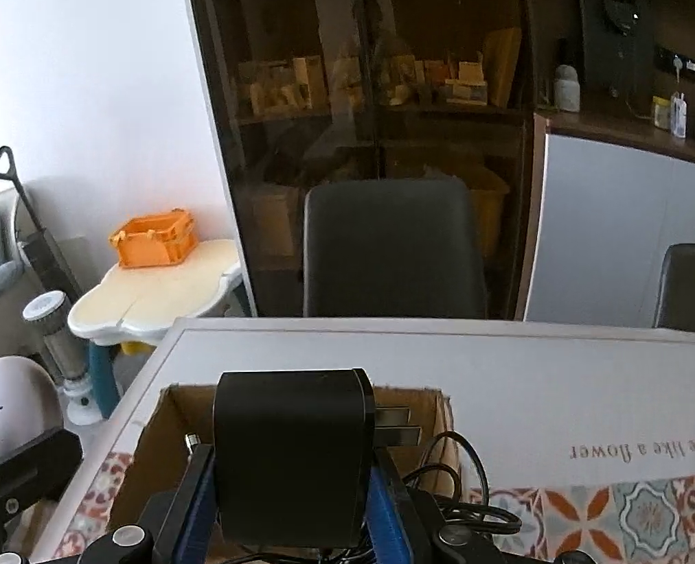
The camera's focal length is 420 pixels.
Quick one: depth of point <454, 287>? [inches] Somewhere near 35.8 inches.
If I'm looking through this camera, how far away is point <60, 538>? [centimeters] 32.6 centimeters.
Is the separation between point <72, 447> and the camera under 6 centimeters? no
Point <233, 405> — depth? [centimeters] Close to 10.3 centimeters.
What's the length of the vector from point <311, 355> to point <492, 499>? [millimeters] Close to 319 millimeters.
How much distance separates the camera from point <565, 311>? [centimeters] Estimated at 108.2 centimeters.
